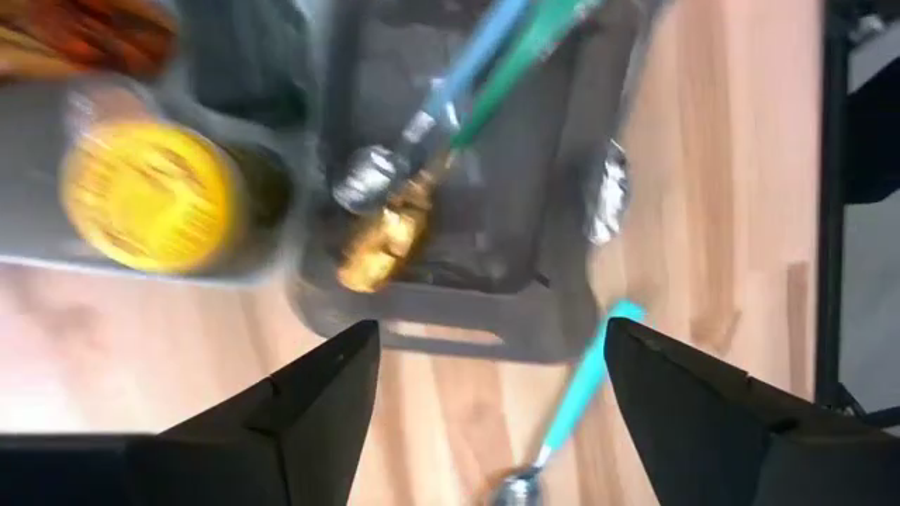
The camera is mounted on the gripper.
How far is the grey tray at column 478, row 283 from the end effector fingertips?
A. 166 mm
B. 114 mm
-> A
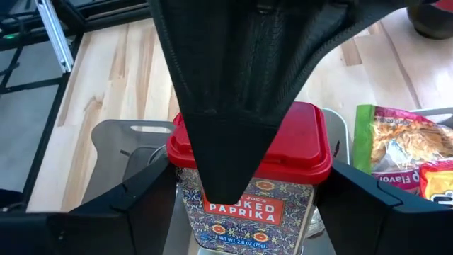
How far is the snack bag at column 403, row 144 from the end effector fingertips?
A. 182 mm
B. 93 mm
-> A
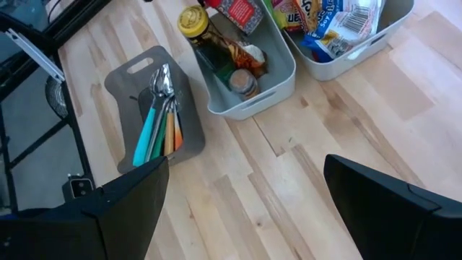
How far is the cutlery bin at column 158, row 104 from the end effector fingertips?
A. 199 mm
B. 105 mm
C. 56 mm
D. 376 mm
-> D
